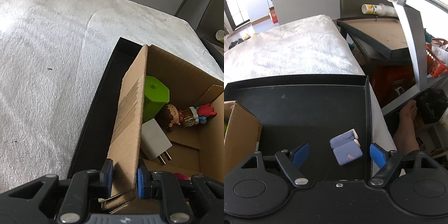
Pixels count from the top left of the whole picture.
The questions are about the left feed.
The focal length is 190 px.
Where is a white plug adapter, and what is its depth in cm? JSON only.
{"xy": [155, 142], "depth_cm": 22.7}
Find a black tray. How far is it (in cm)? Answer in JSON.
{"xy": [92, 121], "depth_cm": 23.3}
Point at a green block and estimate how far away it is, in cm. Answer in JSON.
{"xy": [153, 99], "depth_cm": 23.0}
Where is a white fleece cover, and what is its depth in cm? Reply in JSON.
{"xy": [1, 76], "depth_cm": 22.4}
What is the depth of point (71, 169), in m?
0.187
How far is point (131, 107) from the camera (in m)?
0.190
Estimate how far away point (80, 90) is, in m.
0.269
